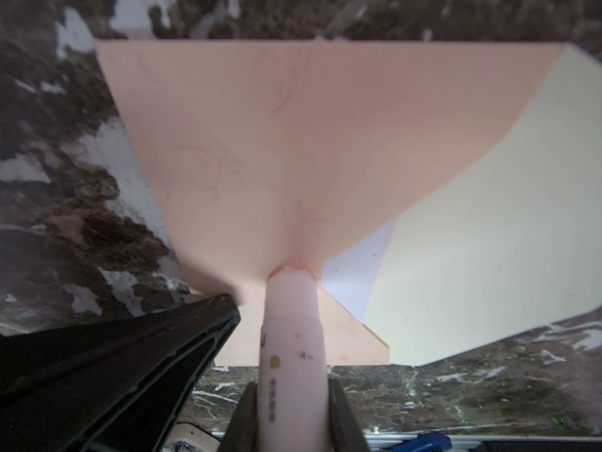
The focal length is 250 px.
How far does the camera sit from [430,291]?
12.1cm

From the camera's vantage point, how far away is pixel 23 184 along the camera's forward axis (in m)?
0.08

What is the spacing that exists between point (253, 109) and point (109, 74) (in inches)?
1.49

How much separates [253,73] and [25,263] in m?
0.12

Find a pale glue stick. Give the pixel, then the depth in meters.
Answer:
(291, 332), 0.089 meters

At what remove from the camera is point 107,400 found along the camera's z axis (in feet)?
0.23

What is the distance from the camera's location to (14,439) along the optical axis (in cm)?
5.9

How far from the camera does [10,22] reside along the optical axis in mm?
57

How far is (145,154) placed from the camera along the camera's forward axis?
0.252ft

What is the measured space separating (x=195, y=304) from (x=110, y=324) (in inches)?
1.18

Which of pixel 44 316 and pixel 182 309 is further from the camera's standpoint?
pixel 44 316

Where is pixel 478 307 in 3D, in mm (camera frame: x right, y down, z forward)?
(89, 38, 131)

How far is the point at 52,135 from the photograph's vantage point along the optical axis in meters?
0.07

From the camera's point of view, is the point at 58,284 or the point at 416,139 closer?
the point at 416,139

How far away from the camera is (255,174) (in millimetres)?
82

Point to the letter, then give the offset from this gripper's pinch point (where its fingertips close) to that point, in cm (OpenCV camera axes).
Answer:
[353,281], offset (2.9, -2.7, 2.1)

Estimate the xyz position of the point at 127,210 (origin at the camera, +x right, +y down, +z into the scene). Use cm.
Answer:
(-6.4, -0.5, 9.0)

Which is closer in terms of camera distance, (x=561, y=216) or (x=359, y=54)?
(x=359, y=54)

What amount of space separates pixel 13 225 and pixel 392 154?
0.461ft
